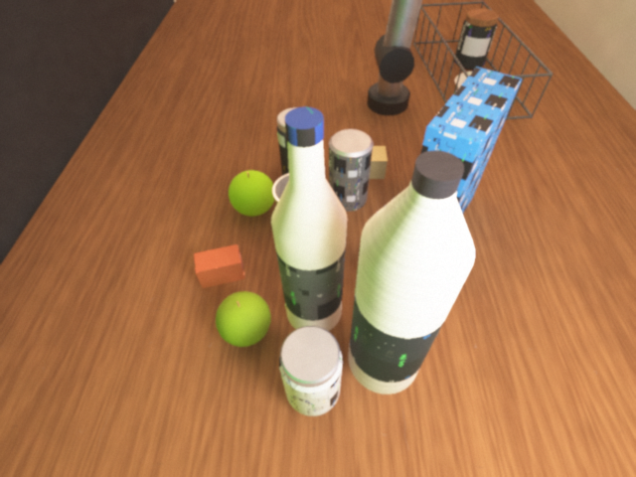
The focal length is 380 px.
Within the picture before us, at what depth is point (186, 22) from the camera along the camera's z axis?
1154 mm

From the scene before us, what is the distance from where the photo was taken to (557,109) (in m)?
0.822

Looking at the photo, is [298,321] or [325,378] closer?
[325,378]

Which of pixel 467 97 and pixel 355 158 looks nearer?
pixel 467 97

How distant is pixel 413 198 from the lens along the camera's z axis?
9.89 inches

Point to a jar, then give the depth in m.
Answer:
[476, 38], 0.878 m

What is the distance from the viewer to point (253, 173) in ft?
1.985

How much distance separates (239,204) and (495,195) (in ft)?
1.430

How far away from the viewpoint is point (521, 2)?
3.955ft

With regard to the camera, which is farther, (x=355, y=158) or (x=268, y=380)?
(x=355, y=158)

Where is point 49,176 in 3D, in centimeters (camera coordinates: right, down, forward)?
(-50.3, -11.6, 71.1)

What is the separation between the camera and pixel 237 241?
604 mm

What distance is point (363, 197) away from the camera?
624mm

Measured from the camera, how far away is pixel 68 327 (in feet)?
1.688

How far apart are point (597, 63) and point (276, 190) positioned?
2.951ft

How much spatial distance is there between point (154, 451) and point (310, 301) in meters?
0.236

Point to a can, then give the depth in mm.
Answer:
[350,167], 563 mm

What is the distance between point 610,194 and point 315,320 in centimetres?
57.0

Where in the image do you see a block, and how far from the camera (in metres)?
[219,266], 0.524 metres

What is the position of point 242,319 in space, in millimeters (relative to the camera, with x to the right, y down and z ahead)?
(-89, 96, 451)
